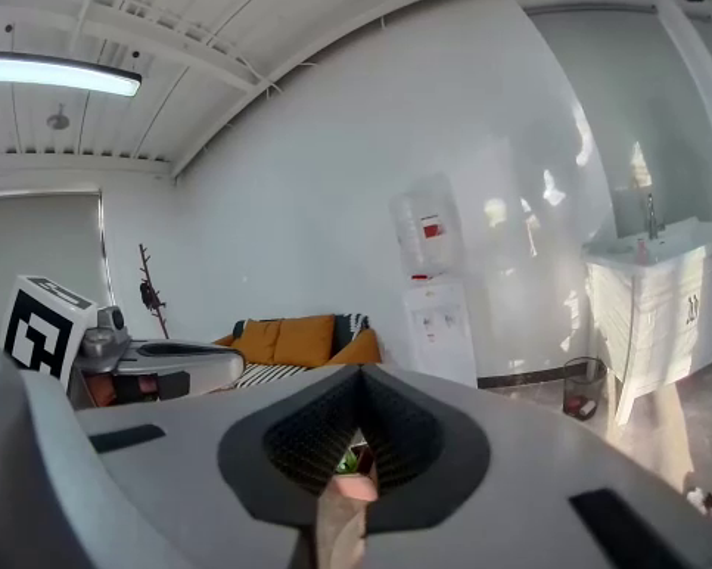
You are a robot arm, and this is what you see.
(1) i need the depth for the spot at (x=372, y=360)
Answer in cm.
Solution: The camera is 149.5 cm from the spot at (x=372, y=360).
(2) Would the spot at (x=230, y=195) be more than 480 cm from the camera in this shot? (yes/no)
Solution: no
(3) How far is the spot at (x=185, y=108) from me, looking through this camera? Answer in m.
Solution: Roughly 1.463 m.
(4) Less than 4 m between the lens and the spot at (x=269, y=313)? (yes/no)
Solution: yes
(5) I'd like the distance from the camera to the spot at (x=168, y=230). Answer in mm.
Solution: The camera is 2374 mm from the spot at (x=168, y=230).
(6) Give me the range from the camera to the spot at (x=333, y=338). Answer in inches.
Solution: That's 62.8 in.
